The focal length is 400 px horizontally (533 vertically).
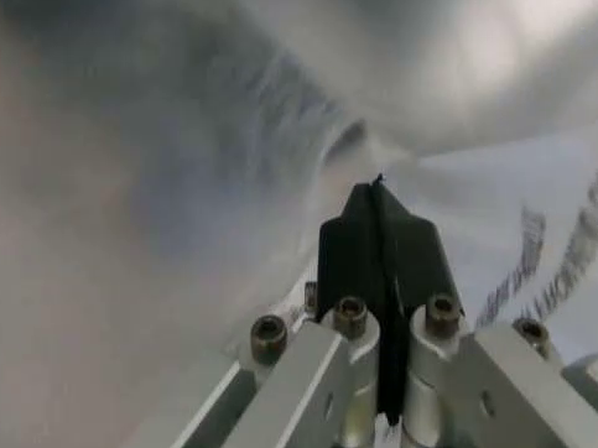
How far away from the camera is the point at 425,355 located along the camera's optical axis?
8.5 cm

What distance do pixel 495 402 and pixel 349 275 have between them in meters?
0.045

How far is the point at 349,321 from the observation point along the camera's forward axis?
8.8cm

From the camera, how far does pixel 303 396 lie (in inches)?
2.64

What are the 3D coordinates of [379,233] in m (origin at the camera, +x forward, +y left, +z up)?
(0.119, -0.024, -0.002)

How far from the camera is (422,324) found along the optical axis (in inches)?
3.48

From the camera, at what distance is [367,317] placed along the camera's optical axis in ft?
0.303

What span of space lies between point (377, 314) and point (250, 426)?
1.70 inches

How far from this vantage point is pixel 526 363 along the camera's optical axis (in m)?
0.068

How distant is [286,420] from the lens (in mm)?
64

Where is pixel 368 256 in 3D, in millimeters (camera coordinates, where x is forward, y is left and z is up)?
(109, -19, -7)

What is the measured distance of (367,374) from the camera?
0.294 ft

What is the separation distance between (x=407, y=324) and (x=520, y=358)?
27 millimetres

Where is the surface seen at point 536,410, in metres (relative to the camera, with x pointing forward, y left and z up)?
(0.059, -0.036, -0.021)

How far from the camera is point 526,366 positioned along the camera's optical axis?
0.218 feet
